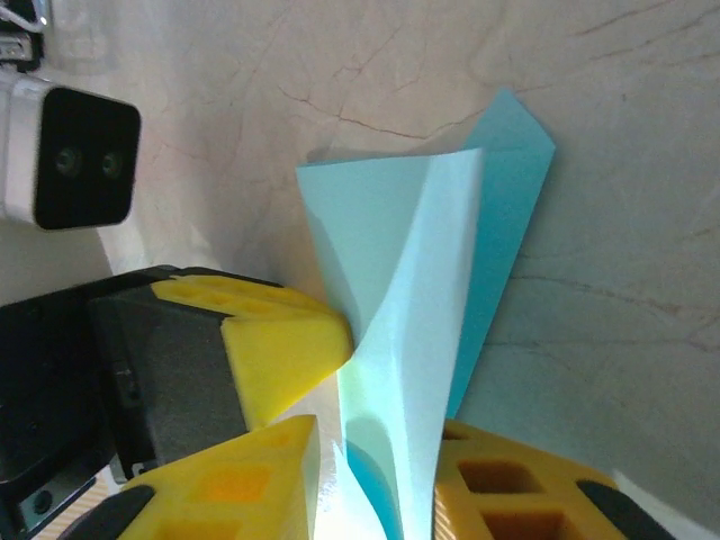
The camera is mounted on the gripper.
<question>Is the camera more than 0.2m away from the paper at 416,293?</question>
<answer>no</answer>
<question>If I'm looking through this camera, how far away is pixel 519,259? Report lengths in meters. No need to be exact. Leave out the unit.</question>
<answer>0.09</answer>
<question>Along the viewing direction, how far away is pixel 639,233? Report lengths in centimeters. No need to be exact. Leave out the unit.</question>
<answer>7</answer>
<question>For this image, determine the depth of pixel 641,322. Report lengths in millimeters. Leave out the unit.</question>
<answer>74</answer>
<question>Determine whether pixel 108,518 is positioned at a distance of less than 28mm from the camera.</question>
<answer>no</answer>
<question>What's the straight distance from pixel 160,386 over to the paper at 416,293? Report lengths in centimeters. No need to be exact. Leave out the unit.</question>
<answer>8</answer>
